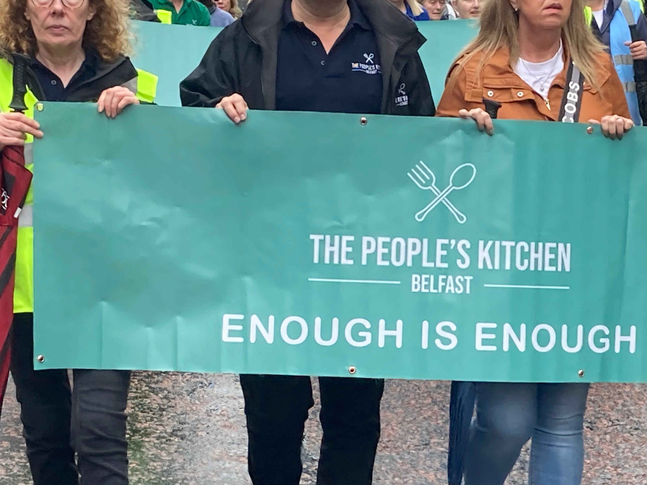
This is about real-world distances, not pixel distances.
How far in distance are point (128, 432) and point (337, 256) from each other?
2.20 meters

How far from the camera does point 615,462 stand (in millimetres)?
5603

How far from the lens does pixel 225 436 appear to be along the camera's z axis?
598 cm

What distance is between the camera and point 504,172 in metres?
4.09

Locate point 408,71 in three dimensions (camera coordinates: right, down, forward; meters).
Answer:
(0.24, -0.48, 4.29)

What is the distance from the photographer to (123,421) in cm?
402

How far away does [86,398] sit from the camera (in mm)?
4031

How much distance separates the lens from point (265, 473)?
14.6 feet

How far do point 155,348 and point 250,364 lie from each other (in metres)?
0.26

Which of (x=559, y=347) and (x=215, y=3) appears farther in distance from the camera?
(x=215, y=3)

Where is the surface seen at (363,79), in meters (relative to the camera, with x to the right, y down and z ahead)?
(0.11, -0.45, 4.22)

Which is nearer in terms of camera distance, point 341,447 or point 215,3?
point 341,447

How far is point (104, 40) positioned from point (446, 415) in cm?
266

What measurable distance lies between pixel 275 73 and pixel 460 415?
1.22 metres

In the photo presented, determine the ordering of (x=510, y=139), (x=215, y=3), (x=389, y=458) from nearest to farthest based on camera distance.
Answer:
(x=510, y=139) < (x=389, y=458) < (x=215, y=3)

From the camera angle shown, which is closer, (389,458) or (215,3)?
(389,458)

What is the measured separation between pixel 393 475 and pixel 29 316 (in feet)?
5.72

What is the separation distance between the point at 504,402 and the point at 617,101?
36.9 inches

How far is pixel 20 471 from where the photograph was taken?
5.50 meters

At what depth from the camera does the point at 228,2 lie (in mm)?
12757

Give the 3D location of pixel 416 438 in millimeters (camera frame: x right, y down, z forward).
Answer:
(364, 766, 5992)

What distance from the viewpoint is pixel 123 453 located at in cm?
401

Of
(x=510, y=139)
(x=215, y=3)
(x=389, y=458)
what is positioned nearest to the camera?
(x=510, y=139)
